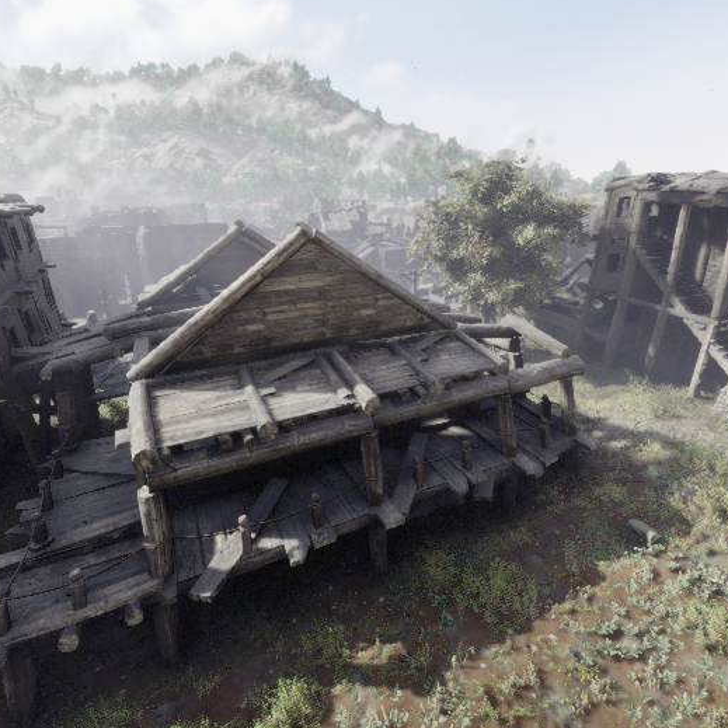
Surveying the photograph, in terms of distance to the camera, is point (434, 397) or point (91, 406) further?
point (91, 406)

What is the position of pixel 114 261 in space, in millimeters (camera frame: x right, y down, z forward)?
(-23764, -9884, 44127)

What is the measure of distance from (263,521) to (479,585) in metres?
5.08

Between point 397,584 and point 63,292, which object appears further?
point 63,292

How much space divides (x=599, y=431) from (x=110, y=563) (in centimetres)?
1488

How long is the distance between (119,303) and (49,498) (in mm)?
39483

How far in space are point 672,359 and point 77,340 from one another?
87.3 ft

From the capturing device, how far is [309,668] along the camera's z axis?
29.6 feet

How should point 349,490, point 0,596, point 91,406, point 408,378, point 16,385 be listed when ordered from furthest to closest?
point 91,406 → point 16,385 → point 408,378 → point 349,490 → point 0,596

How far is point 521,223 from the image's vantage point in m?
23.5

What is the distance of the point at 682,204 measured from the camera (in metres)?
19.1

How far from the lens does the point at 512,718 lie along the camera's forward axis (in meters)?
7.24

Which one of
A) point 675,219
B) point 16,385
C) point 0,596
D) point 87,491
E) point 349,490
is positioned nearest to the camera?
point 0,596

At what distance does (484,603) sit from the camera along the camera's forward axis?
9.75m

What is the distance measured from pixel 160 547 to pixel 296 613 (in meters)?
3.57

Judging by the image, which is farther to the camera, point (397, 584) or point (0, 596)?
point (397, 584)

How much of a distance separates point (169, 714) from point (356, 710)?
11.1ft

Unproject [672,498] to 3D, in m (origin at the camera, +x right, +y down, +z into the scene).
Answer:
(8.01, 3.48, 11.30)

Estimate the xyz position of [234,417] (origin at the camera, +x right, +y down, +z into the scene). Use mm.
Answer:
(-2625, 1082, 9451)

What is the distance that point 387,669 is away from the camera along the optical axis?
8.62 m

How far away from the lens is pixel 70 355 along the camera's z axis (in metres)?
13.7

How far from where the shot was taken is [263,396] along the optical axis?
10071 mm

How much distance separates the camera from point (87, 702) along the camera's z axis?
8.77 meters
